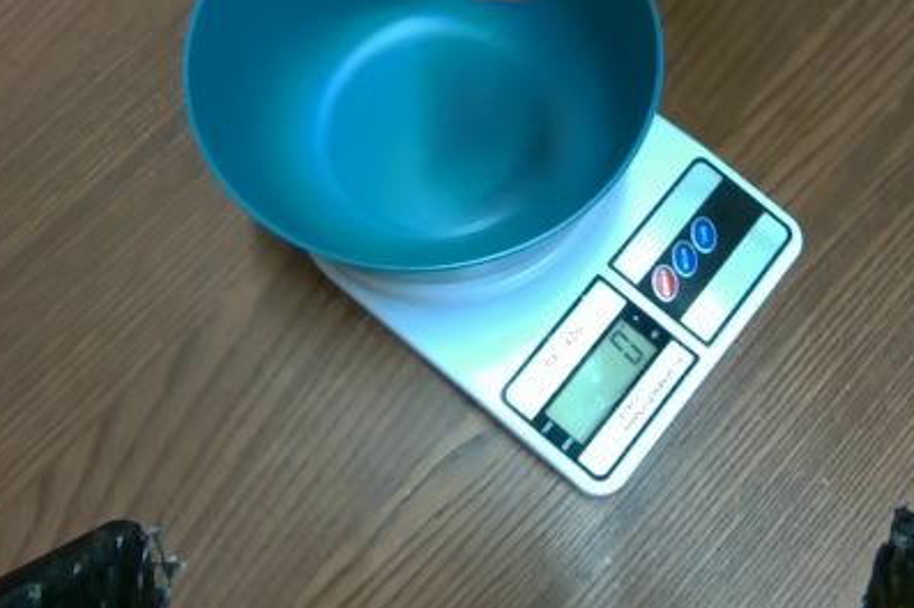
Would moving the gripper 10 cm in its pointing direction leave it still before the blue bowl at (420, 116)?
yes

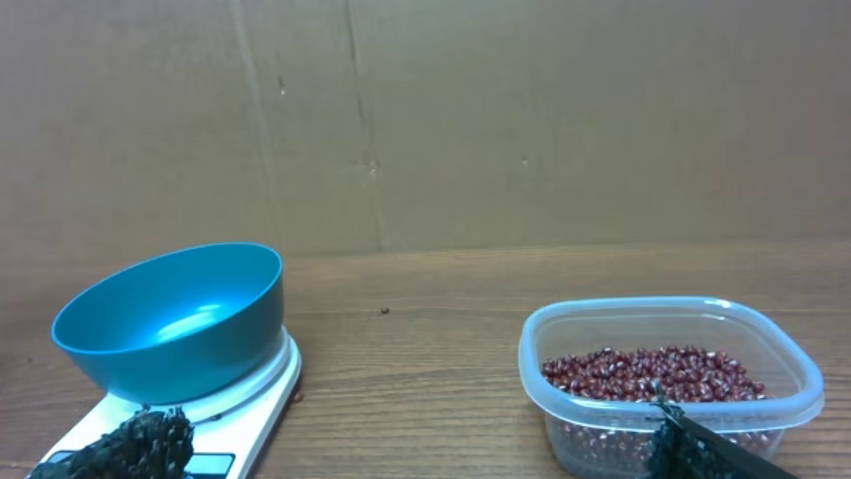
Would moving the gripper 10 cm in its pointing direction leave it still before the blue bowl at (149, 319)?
yes

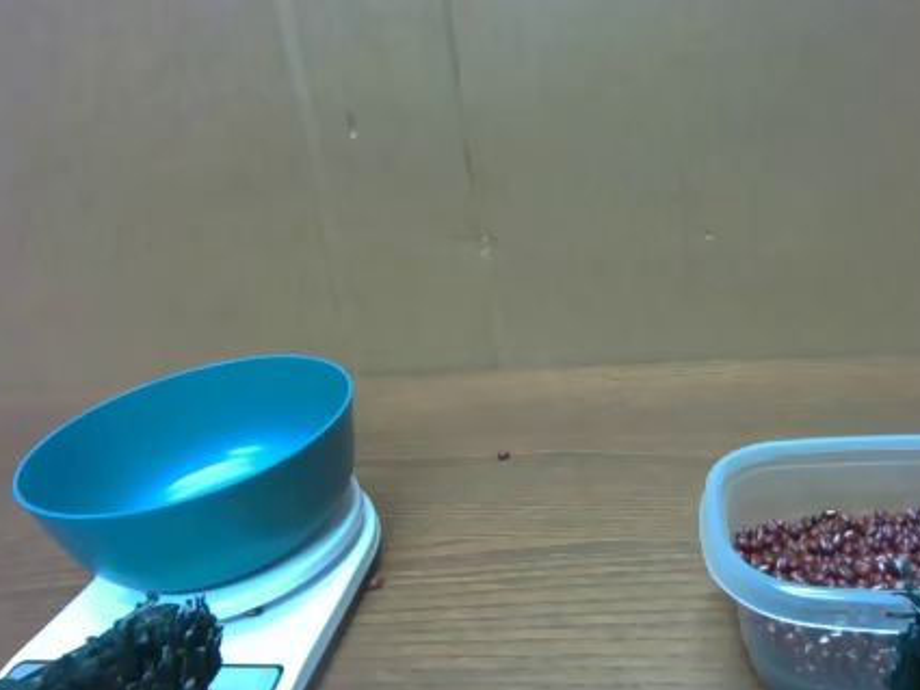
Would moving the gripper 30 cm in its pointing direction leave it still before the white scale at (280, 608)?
no

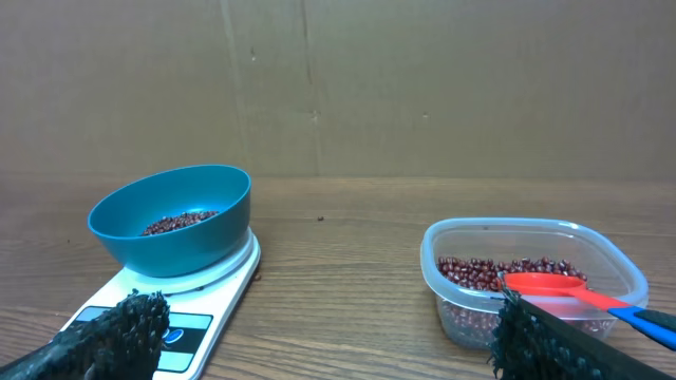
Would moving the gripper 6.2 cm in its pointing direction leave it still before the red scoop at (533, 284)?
yes

